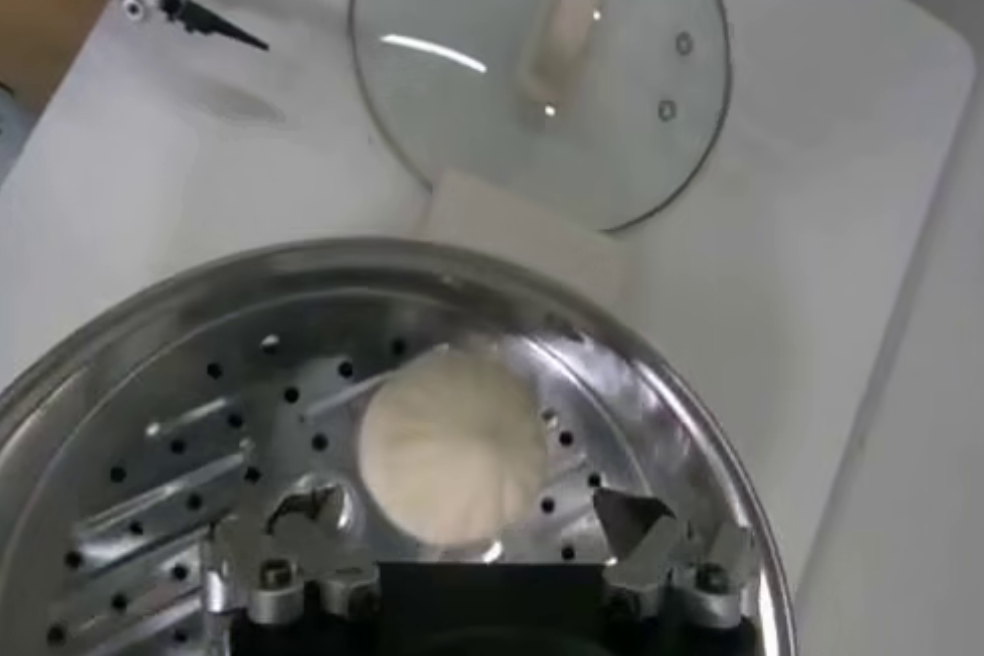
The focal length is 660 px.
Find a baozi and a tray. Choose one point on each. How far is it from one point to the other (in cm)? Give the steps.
Baozi: at (451, 451), depth ≈ 24.5 cm
Tray: at (174, 496), depth ≈ 26.4 cm
Gap across the image ≈ 11.3 cm
Depth gap = 26.4 - 24.5 = 1.9 cm
Total distance = √(gap across the image² + depth gap²) = √(11.3² + 1.9²) = 11.5 cm
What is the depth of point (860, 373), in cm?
50.0
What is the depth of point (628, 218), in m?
0.470
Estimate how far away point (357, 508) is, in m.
0.279
